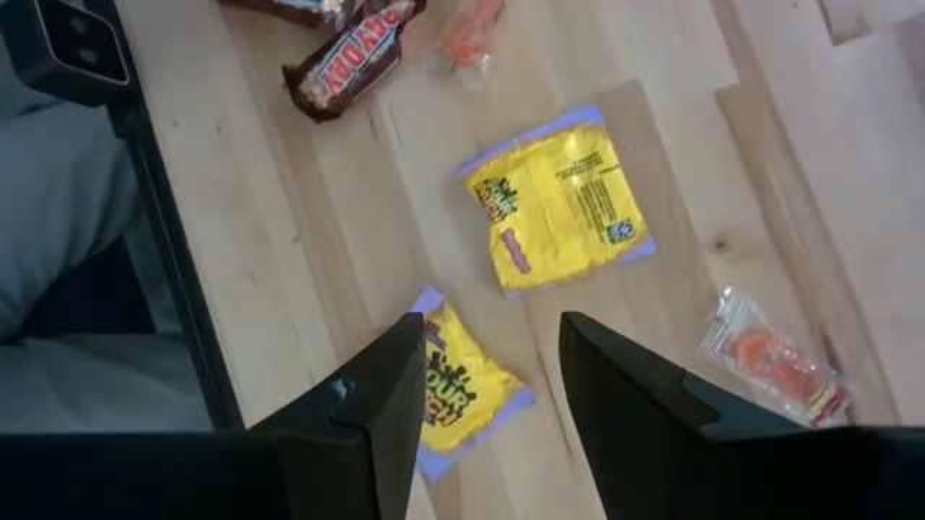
hand right of the small bright yellow square packet near (x=461, y=389)? Answer in JSON. -> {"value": true}
So in this frame, is the gripper off to the right or the left of the larger yellow packet near (x=562, y=201)? Answer in JSON. -> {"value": "left"}
can you tell me if the small bright yellow square packet near (x=461, y=389) is down or up from the larger yellow packet near (x=562, y=201) in the picture? Answer in JSON. -> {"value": "down"}
